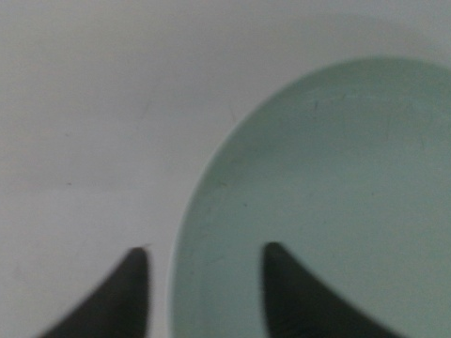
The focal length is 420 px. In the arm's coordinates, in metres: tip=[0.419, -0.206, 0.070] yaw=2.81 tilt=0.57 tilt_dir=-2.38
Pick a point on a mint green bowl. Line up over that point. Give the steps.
Mint green bowl: at (348, 176)
Going straight down, the gripper lands at: (173, 260)
Gap right in the picture ≈ 0.077 m
Gap up in the picture ≈ 0.031 m
Picture right, in the arm's axes = (cos(yaw), sin(yaw)) = (cos(2.81), sin(2.81)) = (-0.946, 0.326)
Picture up, in the arm's axes = (-sin(yaw), cos(yaw)) = (-0.326, -0.946)
Move = gap right * picture right + gap up * picture up = 0.077 * (-0.946, 0.326) + 0.031 * (-0.326, -0.946) = (-0.083, -0.004) m
Target = tip + move = (0.419, -0.206) + (-0.083, -0.004) = (0.336, -0.210) m
Distance to move = sqrt((-0.083)^2 + (-0.004)^2) = 0.083 m
Lined up before moving (within 0.02 m)? 0.083 >= 0.02, so no
